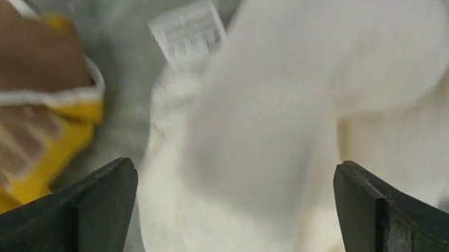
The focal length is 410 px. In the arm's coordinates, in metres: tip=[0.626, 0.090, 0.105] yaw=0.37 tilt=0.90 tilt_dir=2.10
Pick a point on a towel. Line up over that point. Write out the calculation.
Towel: at (386, 73)
Spot straight below the gripper: (239, 167)
Gap right in the image: about 0.055 m
Gap up in the image: about 0.037 m
Image right, in the arm's axes = (cos(yaw), sin(yaw)) = (cos(0.37), sin(0.37)) = (0.932, 0.362)
Image up, in the arm's axes = (-sin(yaw), cos(yaw)) = (-0.362, 0.932)
Move = gap right * image right + gap up * image up = 0.055 * (0.932, 0.362) + 0.037 * (-0.362, 0.932) = (0.038, 0.054) m
Goal = tip + move = (0.626, 0.090) + (0.038, 0.054) = (0.664, 0.144) m
Length of the move = sqrt(0.038^2 + 0.054^2) = 0.066 m
Lined up before moving (within 0.02 m)? 0.066 >= 0.02, so no
